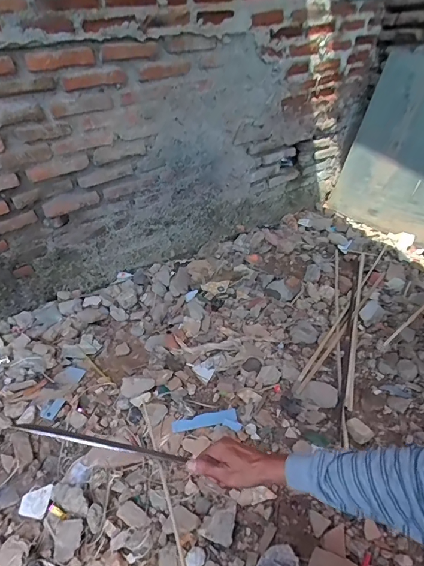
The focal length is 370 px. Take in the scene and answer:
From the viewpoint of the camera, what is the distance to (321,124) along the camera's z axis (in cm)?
222.8

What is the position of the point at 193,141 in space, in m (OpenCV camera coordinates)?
(-0.081, -0.634, 1.655)

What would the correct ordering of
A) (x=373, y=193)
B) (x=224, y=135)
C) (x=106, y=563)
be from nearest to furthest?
(x=106, y=563), (x=224, y=135), (x=373, y=193)

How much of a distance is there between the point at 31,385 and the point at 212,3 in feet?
5.47

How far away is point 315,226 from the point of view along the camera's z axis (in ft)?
7.22

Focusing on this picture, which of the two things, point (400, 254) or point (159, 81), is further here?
point (400, 254)

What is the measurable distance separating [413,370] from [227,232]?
1141 mm

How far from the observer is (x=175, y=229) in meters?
1.85

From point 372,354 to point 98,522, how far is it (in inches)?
40.75

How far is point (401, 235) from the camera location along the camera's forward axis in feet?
6.77

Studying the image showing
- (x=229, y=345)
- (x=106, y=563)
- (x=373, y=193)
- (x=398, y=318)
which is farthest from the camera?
(x=373, y=193)

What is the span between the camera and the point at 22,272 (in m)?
1.50

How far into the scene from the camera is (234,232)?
2064 millimetres

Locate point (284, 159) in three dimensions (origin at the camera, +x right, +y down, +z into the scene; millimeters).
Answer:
(423, -718, 2137)

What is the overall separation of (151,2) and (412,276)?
158.0cm

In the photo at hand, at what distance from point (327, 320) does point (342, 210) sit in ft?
3.48

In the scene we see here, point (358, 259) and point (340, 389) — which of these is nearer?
point (340, 389)

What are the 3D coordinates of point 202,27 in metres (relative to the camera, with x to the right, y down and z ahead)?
(-0.038, -1.063, 1.552)

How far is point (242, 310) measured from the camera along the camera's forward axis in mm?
1556

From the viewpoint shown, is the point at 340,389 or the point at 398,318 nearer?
the point at 340,389

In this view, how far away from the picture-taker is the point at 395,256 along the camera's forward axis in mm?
1891

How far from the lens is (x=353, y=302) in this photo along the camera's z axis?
62.55 inches

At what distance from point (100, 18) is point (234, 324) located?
3.937ft
